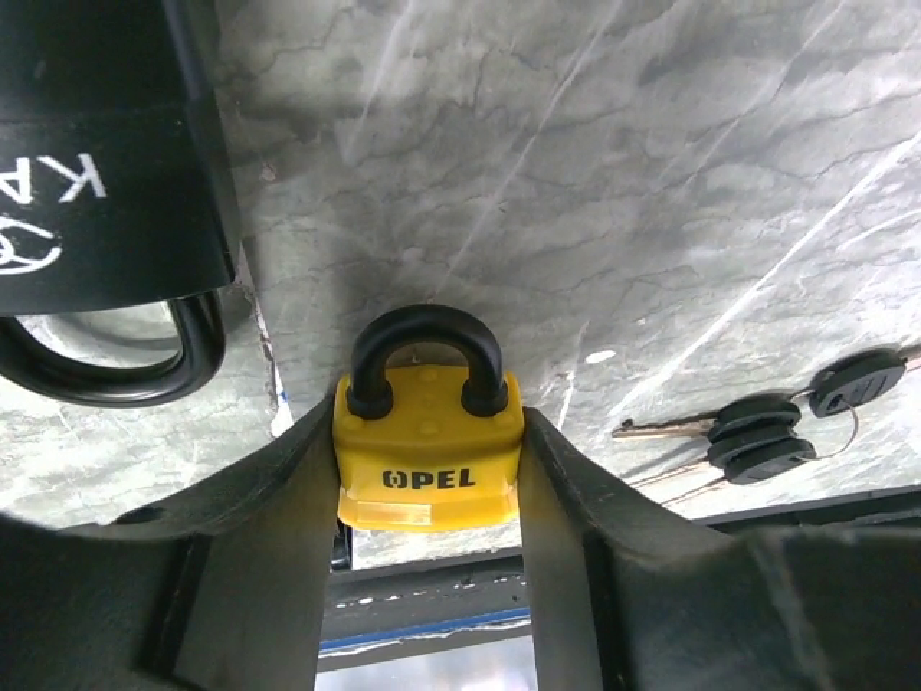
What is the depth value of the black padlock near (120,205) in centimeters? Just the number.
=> 6.8
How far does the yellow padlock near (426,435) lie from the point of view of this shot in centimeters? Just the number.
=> 12.4
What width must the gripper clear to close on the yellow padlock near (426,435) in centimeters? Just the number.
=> 4.3
